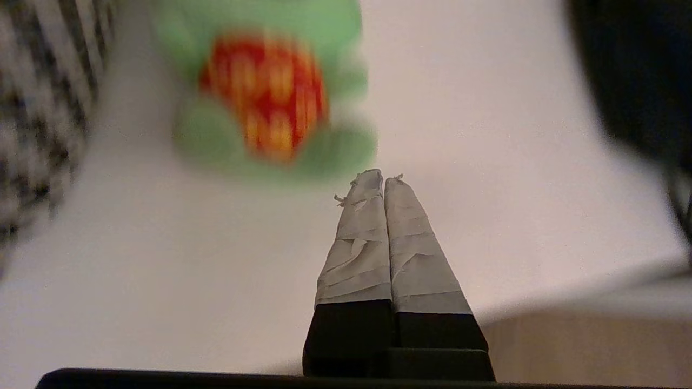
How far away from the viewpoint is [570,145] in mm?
406

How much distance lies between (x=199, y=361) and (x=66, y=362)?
66 millimetres

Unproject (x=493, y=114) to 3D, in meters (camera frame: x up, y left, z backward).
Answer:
(0.091, -0.155, -0.372)

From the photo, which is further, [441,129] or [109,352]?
[441,129]

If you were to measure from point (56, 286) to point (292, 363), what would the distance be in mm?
143

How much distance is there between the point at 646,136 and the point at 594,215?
4.54 inches

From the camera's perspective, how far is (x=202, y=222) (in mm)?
229

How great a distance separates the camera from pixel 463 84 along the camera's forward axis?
0.368m

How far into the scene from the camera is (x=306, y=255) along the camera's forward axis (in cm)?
25.0

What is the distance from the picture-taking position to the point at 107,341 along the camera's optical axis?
0.193 metres

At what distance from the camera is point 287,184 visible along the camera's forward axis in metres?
0.259

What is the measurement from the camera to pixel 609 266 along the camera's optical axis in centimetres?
37.3

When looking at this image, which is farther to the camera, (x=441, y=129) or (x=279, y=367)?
(x=441, y=129)

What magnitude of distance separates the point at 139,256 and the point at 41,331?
0.058 meters

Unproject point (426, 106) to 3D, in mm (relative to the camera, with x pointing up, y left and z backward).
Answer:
(90, -76, -339)

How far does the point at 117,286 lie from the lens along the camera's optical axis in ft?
0.662

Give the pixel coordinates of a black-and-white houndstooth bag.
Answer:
[37, 108]

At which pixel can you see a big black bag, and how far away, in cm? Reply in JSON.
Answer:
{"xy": [632, 71], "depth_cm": 40.2}

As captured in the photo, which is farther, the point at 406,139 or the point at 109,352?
the point at 406,139
